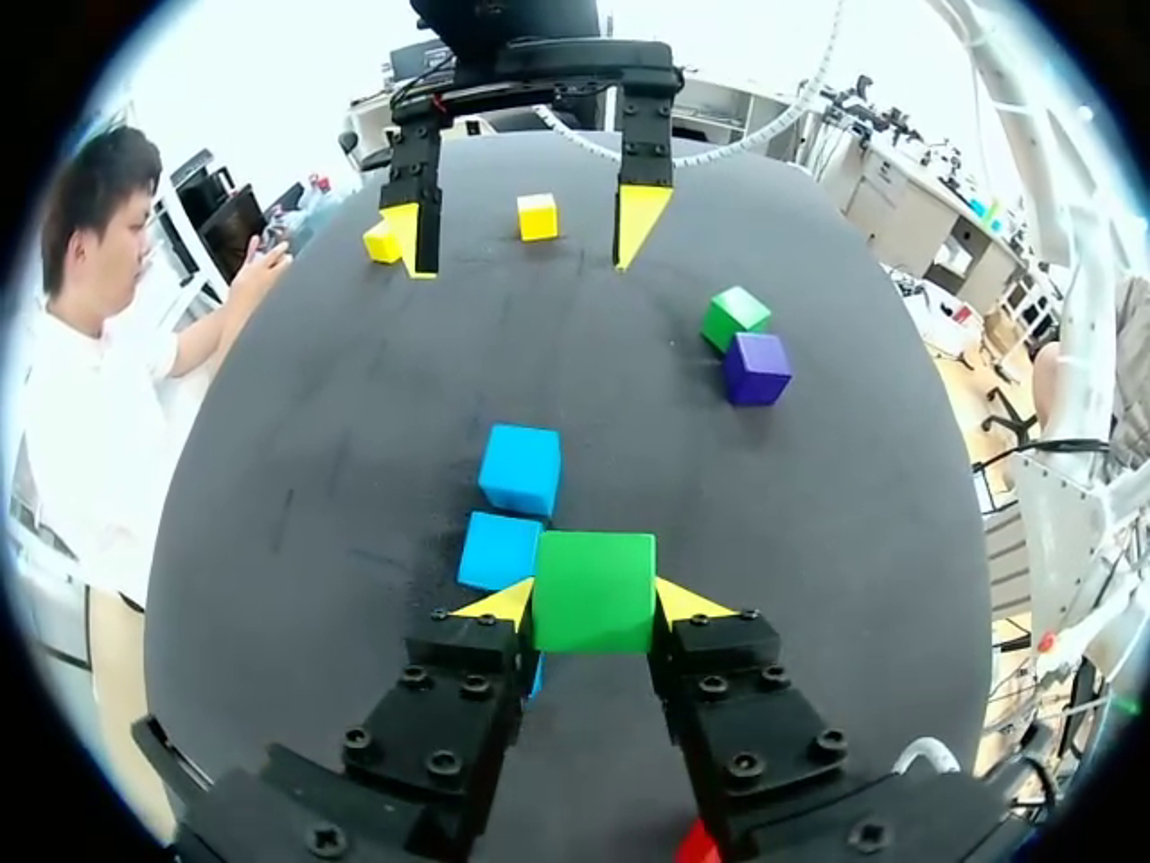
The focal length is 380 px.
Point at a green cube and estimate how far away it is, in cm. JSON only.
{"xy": [593, 601], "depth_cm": 8.9}
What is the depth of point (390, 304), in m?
0.25
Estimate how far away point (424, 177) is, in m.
0.13
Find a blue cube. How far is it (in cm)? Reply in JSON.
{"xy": [521, 459], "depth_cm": 16.2}
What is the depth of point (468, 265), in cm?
27.3
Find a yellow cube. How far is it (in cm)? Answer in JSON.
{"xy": [536, 207], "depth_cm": 26.5}
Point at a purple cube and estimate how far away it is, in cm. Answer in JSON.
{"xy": [757, 369], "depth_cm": 18.8}
